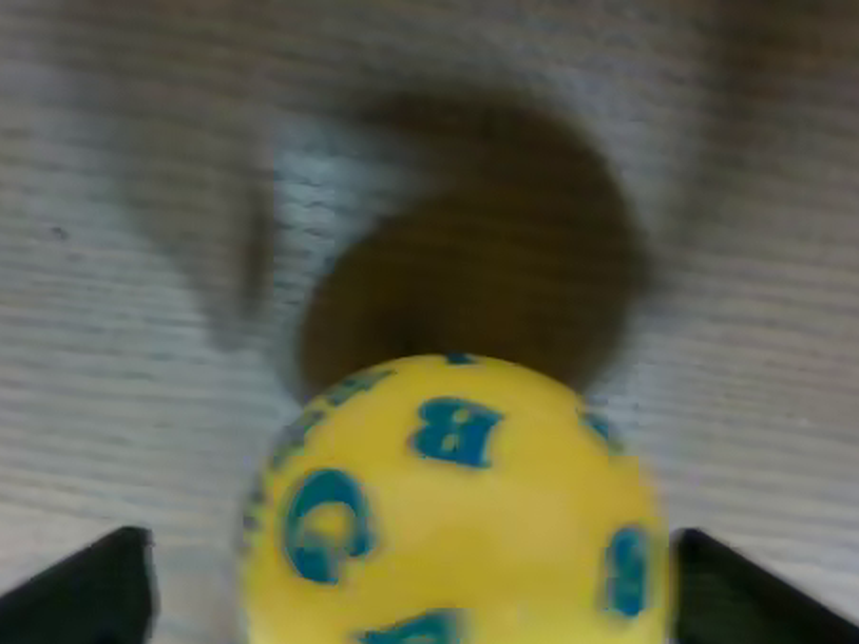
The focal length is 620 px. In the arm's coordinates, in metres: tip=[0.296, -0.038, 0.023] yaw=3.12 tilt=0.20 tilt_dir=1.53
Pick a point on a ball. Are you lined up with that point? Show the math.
Ball: at (451, 513)
Going straight down, the gripper lands at: (397, 399)
Error right in the image ≈ 0.006 m
Error up in the image ≈ 0.025 m (as if seen from straight overhead; perspective puts the point's pixel below the landing spot)
Image right, in the arm's axes = (cos(yaw), sin(yaw)) = (cos(3.12), sin(3.12)) = (-1.000, 0.022)
Image up, in the arm's axes = (-sin(yaw), cos(yaw)) = (-0.022, -1.000)
Move = error right × image right + error up × image up = 0.006 × (-1.000, 0.022) + 0.025 × (-0.022, -1.000) = (-0.007, -0.025) m
Goal = tip + move = (0.296, -0.038) + (-0.007, -0.025) = (0.289, -0.063) m
Distance to move = √((-0.007)² + (-0.025)²) = 0.026 m
Lined up (within 0.02 m)? 0.026 ≥ 0.02, so no
